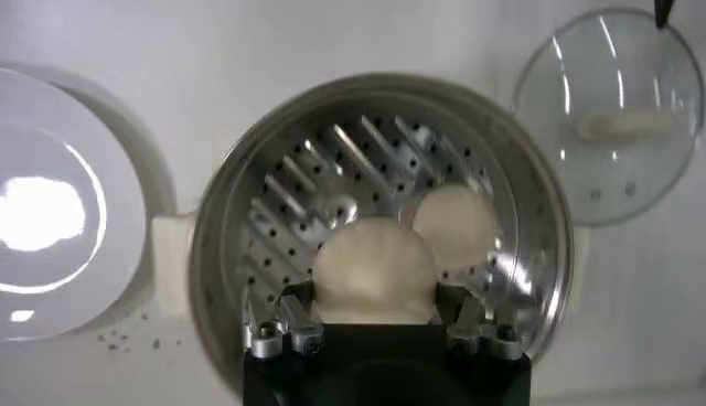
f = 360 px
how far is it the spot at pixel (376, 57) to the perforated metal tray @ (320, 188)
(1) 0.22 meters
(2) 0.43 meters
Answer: (1)
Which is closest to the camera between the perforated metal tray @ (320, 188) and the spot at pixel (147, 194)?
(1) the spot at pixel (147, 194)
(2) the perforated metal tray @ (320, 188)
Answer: (2)
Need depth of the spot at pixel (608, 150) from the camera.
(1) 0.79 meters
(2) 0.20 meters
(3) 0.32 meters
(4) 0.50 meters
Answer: (4)
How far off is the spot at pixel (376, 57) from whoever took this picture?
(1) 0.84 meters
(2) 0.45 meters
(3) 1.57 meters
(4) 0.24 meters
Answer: (2)
